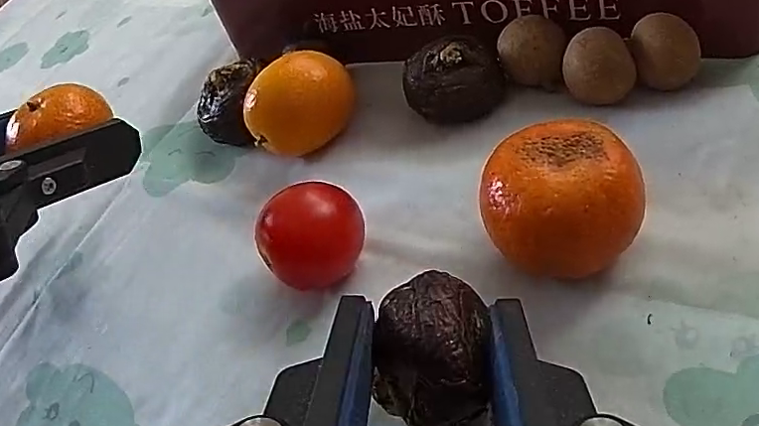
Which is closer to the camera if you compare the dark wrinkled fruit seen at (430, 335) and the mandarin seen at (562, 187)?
dark wrinkled fruit

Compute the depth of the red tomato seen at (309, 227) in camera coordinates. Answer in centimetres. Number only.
16.1

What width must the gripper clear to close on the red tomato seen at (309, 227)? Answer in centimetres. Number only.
3.0

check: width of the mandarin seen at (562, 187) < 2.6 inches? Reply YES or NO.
YES

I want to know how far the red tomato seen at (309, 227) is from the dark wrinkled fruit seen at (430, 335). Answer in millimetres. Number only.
62

